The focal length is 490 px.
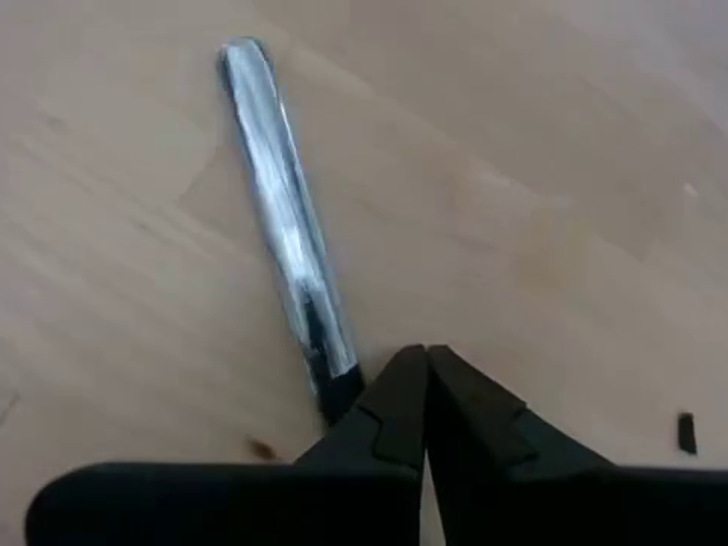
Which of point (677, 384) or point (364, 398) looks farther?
point (677, 384)

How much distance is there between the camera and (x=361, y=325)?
99 mm

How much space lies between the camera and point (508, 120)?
11.1 cm

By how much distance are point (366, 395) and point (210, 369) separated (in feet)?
0.114

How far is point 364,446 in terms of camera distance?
6.1 cm

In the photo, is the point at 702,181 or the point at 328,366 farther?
the point at 702,181

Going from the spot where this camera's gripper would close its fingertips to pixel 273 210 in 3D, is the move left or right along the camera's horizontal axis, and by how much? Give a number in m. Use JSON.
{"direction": "left", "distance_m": 0.031}

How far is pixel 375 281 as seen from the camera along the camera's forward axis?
0.329 ft

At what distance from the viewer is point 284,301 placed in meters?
0.095

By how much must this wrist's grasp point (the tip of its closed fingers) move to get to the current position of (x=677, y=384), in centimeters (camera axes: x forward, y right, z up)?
(0.1, 5.9, -0.7)

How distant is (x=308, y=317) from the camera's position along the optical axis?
9.3cm

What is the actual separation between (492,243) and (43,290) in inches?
3.53

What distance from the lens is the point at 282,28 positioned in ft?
0.350

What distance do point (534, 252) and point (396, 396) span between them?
52 millimetres

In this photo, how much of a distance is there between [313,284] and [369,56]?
53mm

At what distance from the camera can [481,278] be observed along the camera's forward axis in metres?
0.104

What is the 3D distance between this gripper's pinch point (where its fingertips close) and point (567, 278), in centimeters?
3.7

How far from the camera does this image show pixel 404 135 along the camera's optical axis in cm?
10.6

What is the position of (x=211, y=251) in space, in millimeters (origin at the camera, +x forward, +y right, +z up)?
(97, -30, 4)

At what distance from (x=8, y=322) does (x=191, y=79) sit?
59mm

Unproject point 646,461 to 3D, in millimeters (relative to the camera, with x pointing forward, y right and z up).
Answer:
(106, 63, -42)

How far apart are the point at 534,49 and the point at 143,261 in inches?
3.96

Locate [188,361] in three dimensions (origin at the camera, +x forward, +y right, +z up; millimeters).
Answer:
(94, -33, -17)
